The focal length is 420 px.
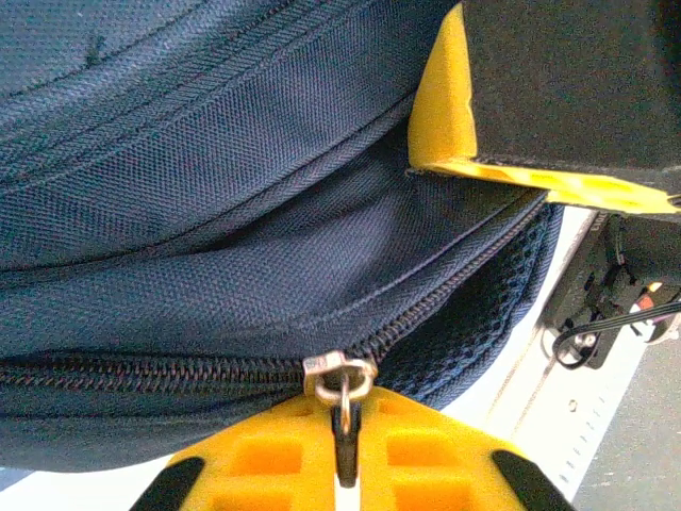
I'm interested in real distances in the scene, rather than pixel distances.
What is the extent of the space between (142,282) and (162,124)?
2.9 cm

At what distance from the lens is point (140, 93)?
2.86 inches

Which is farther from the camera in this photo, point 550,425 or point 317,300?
point 550,425

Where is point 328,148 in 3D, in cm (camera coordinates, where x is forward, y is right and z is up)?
(9.2, -0.3, 2.3)

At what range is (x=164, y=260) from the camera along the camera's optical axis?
75 millimetres

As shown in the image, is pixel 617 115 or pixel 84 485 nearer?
pixel 617 115

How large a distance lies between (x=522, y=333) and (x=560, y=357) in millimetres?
41

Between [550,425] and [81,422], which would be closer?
[81,422]

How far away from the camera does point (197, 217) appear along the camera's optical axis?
8.1 centimetres

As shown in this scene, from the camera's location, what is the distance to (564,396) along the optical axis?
0.301 meters

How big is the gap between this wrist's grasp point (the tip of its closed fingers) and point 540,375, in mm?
243

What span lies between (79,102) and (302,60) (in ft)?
0.139

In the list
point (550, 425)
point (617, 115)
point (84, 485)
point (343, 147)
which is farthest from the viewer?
point (550, 425)

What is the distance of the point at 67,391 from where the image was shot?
70 mm

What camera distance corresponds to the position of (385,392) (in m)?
0.087

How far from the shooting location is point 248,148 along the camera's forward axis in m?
0.083

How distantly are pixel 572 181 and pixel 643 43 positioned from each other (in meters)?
0.025

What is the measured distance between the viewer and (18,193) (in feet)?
0.222

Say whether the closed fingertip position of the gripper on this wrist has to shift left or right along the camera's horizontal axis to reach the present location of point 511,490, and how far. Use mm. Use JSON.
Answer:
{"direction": "right", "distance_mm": 21}

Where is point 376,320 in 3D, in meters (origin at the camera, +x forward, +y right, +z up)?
(0.081, 0.007, -0.013)

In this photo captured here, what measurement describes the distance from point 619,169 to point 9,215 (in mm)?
101

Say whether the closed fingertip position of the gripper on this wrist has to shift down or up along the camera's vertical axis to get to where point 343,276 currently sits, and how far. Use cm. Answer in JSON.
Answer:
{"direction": "up", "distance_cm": 3.1}

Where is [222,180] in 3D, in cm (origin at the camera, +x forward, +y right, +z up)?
(8.2, -2.3, 1.5)

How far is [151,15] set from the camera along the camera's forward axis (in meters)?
0.071

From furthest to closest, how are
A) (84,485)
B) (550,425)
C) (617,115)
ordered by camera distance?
(550,425) → (84,485) → (617,115)

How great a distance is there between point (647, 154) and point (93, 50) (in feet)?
0.300

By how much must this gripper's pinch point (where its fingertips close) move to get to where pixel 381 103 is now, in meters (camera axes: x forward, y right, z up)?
(0.006, 0.008, 0.071)
